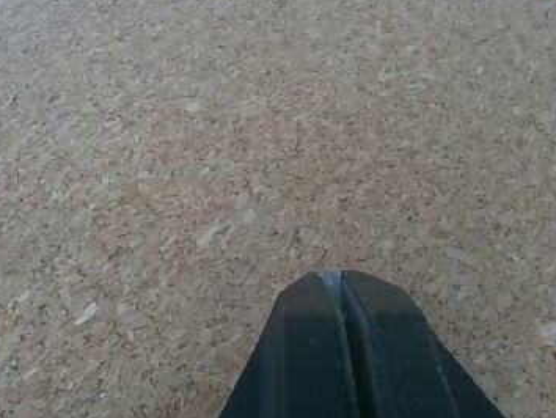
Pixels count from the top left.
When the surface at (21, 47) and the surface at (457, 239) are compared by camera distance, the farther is the surface at (21, 47).
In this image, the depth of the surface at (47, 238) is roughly 11.6 cm.
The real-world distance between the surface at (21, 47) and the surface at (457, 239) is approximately 11.4 cm.
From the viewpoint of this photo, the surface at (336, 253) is 11.0 cm away.
